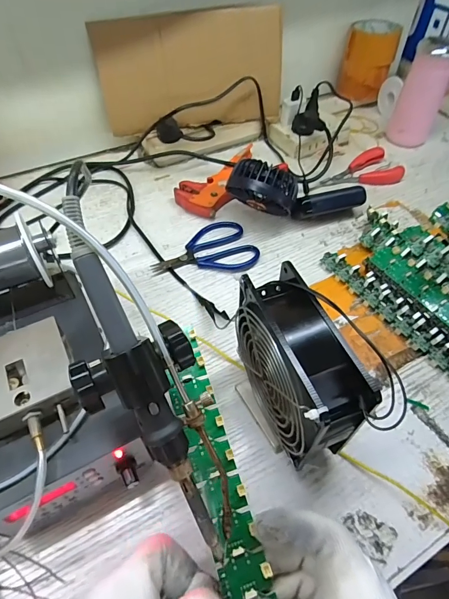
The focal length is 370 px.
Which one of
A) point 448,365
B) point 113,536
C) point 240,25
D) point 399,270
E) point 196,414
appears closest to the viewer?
point 196,414

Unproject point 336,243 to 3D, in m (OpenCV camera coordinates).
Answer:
(0.143, -0.071, 0.472)

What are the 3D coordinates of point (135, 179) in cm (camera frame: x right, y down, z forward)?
(-13.1, -17.7, 54.8)

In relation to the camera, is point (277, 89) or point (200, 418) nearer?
point (200, 418)

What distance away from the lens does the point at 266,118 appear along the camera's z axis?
1.950ft

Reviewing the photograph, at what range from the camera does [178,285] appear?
430mm

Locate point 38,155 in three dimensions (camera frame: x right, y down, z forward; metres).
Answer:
(-0.270, -0.210, 0.540)

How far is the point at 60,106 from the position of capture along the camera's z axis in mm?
522

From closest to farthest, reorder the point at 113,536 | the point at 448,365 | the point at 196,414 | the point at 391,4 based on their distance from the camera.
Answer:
the point at 196,414 → the point at 113,536 → the point at 448,365 → the point at 391,4

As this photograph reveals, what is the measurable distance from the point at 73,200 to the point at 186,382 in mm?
144

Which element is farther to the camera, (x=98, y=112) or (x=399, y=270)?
(x=98, y=112)

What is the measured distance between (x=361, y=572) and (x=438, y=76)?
61.5cm

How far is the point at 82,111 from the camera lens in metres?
0.540

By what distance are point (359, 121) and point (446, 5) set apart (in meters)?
0.248

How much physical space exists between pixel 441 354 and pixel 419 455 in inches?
4.12

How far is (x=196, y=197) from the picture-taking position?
1.624 ft

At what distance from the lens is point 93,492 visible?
0.913 ft

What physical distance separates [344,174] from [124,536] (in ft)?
1.708

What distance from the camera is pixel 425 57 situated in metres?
0.525

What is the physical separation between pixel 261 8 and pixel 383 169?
277 millimetres

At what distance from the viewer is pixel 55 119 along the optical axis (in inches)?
20.79

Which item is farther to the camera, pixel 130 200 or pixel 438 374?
pixel 130 200

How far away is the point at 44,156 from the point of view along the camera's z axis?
0.546m
